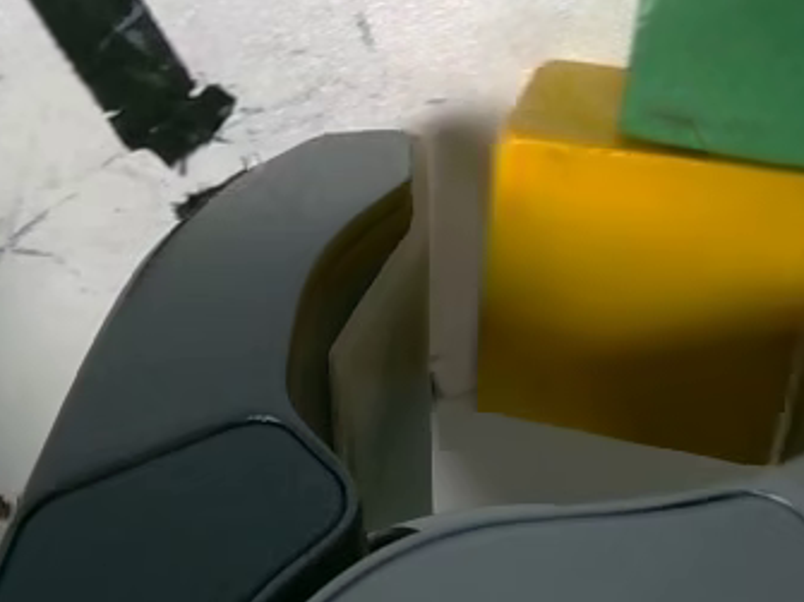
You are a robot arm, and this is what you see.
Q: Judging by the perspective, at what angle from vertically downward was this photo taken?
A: 31 deg
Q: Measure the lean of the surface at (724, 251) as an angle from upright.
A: 89 deg
